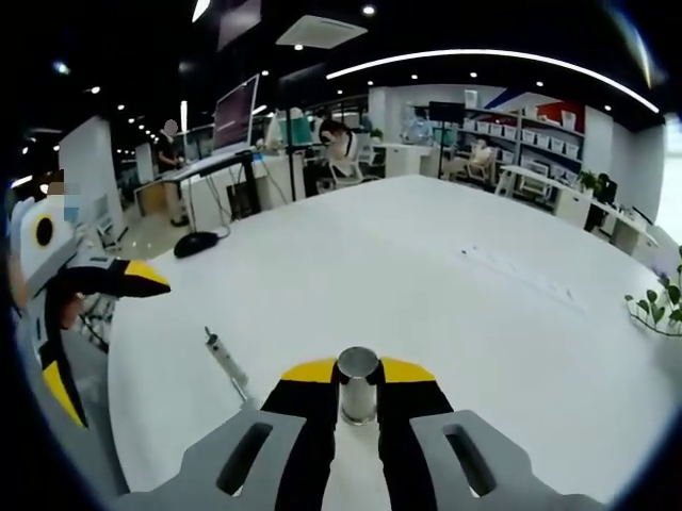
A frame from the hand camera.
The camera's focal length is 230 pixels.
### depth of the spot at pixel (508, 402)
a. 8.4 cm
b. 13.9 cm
b

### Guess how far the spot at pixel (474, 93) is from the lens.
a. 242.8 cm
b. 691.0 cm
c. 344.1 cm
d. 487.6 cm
c

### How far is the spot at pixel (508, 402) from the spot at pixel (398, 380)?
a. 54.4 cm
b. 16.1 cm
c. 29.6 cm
b

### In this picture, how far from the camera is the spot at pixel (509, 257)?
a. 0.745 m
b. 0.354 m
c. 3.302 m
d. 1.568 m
b

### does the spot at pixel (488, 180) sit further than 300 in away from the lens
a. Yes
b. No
b

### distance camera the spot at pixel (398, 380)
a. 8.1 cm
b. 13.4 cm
a

